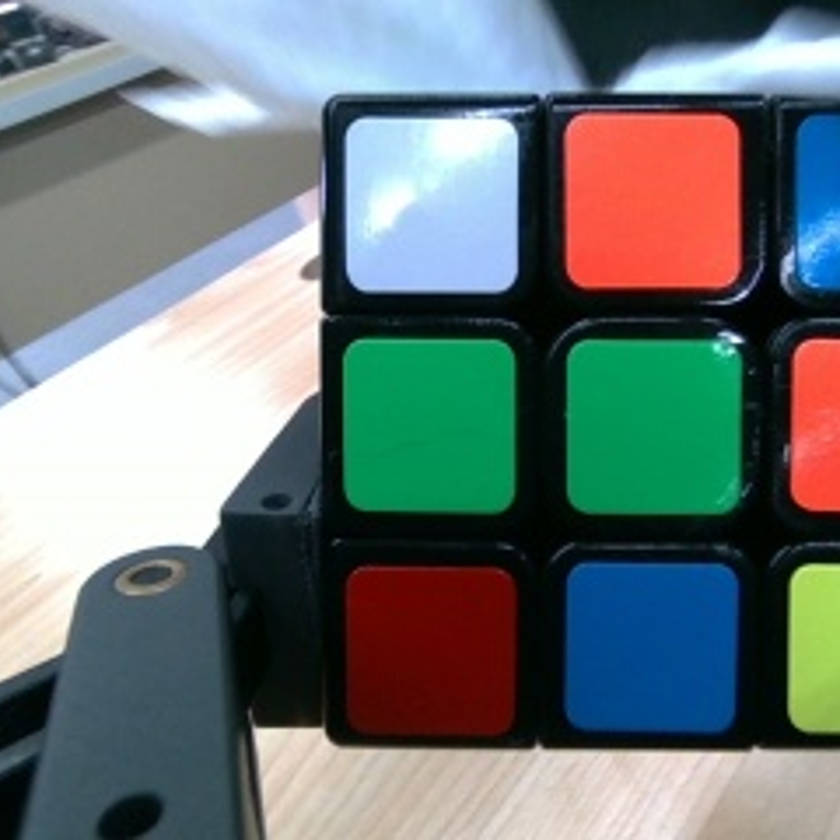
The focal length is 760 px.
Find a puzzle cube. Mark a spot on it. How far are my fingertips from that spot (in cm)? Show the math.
Where the fingertips would meet: pixel (598, 433), depth ≈ 11.2 cm
Puzzle cube: pixel (649, 421), depth ≈ 7.2 cm
Forward = object depth − fingertip depth = 7.2 − 11.2 = -4.0 cm
Right of the fingertips ≈ 0.1 cm
Down from the fingertips ≈ -0.2 cm
Distance = √(forward² + right² + down²) = √((-4.0)² + 0.1² + (-0.2)²) = 4.0 cm
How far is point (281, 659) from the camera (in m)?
0.077
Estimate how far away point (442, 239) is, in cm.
7.2
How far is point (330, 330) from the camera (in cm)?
7.4
